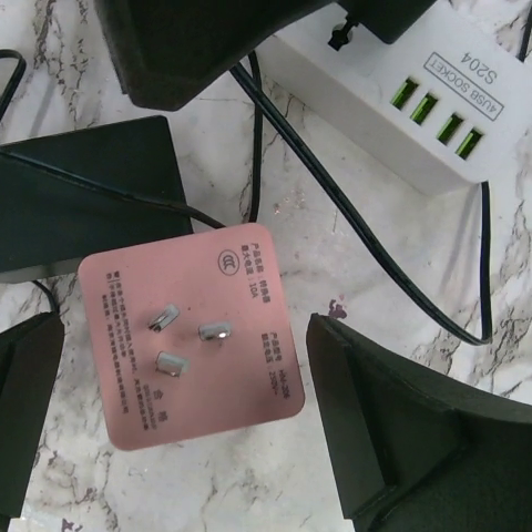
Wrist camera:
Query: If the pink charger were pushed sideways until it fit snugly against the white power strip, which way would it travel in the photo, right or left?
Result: Right
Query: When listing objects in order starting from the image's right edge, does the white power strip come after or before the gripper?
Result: Before
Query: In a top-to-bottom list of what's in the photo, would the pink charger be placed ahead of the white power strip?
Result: No
